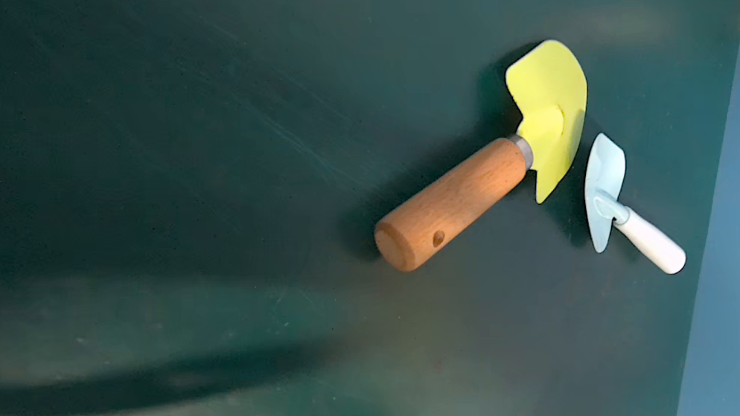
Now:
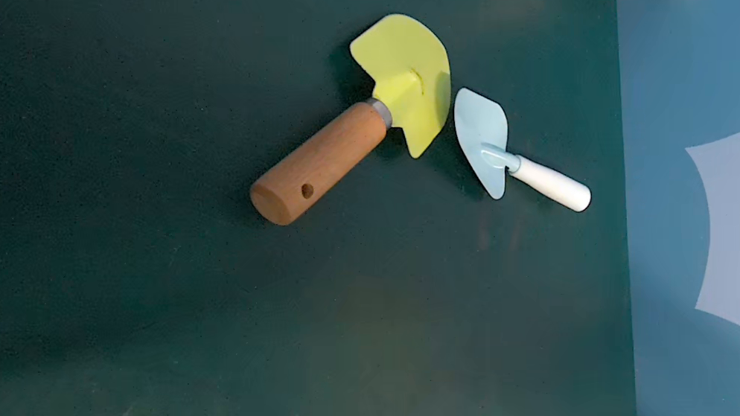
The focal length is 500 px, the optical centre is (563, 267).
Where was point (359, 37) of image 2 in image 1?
[516, 63]
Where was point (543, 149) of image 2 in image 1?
[647, 202]
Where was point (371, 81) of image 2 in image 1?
[519, 114]
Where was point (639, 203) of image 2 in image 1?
[713, 264]
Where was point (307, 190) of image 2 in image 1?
[438, 238]
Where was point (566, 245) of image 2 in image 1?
[644, 307]
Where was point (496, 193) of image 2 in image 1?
[600, 246]
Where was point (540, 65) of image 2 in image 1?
[662, 110]
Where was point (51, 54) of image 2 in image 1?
[211, 44]
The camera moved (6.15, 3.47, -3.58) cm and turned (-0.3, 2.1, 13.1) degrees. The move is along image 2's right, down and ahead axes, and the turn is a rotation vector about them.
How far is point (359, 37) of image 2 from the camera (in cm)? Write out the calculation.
Same point in image 1: (516, 63)
Lens distortion: small, but non-square pixels can throw off triangulation
Depth ≈ 28.3 cm
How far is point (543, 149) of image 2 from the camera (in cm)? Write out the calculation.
Same point in image 1: (647, 202)
Lens distortion: small, but non-square pixels can throw off triangulation
Depth ≈ 47.9 cm
